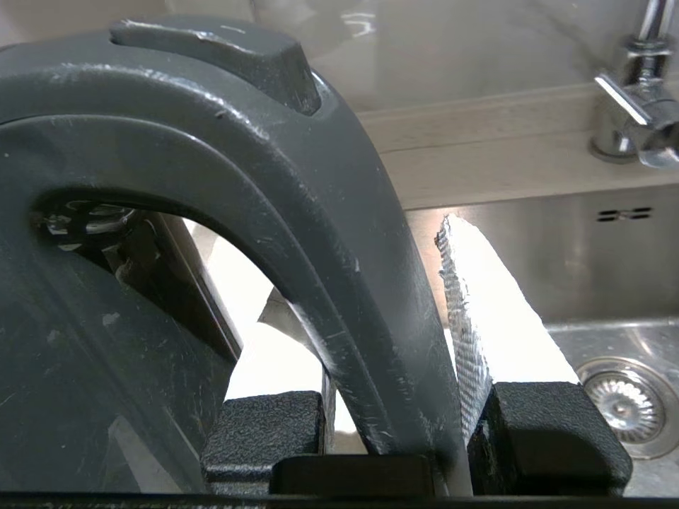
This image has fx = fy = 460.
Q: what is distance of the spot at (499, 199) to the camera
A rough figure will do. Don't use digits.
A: forty-four centimetres
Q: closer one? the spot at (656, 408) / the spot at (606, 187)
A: the spot at (606, 187)
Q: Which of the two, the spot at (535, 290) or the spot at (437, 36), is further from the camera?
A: the spot at (535, 290)
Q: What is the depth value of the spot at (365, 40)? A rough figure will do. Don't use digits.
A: forty-three centimetres
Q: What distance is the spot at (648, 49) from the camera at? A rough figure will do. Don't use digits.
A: thirty-seven centimetres
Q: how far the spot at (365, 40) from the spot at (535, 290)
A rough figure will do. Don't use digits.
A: thirty-three centimetres
